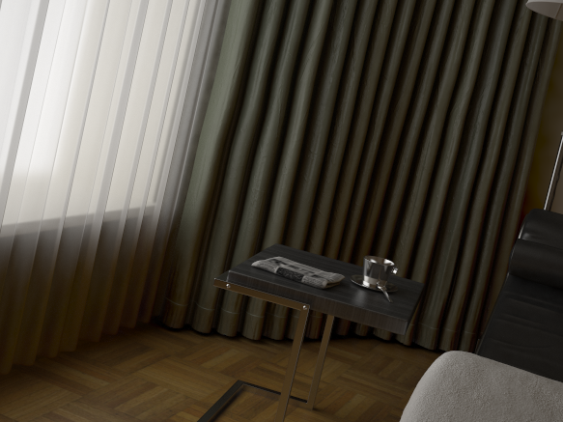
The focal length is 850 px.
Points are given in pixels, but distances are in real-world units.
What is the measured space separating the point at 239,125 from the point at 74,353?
1.01 m

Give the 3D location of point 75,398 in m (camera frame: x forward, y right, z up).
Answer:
(2.66, -0.61, -0.55)

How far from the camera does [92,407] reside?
2.63m

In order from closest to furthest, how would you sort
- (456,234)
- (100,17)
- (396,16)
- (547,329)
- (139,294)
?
(100,17), (547,329), (139,294), (396,16), (456,234)

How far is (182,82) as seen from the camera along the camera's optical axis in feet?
10.1

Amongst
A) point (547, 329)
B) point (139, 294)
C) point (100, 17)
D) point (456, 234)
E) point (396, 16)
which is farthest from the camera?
point (456, 234)

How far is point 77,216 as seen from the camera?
274cm

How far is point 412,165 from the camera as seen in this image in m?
3.72

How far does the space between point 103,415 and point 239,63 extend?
1.34 metres

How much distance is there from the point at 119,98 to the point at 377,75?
3.73 feet

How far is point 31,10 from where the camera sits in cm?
228

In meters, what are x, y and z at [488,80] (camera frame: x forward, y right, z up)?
(3.64, 0.90, 0.57)

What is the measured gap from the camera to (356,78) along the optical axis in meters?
3.38

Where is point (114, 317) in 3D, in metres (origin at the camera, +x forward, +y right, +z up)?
(3.12, -0.58, -0.37)

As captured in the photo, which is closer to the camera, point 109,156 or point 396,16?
point 109,156

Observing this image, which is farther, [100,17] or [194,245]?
[194,245]

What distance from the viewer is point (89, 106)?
8.79ft

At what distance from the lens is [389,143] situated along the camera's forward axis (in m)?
3.57

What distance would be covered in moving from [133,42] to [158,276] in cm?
96

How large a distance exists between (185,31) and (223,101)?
1.06ft

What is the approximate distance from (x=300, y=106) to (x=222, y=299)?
824 millimetres

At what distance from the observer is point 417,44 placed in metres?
3.49

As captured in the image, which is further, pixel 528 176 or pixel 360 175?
pixel 528 176
